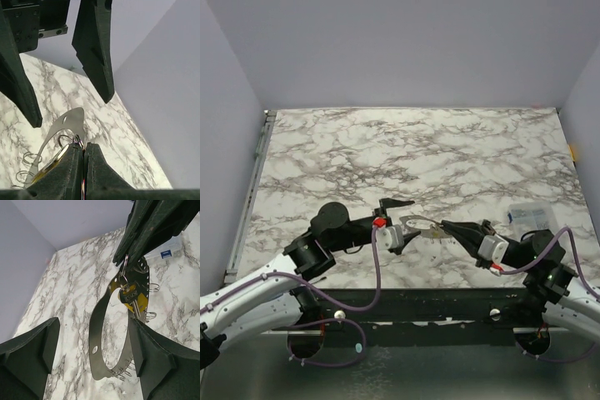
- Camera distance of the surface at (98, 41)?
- The surface at (98, 41) sits about 201 mm away.
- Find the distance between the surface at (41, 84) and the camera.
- 685 mm, roughly.
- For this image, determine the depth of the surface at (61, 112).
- About 645 mm.
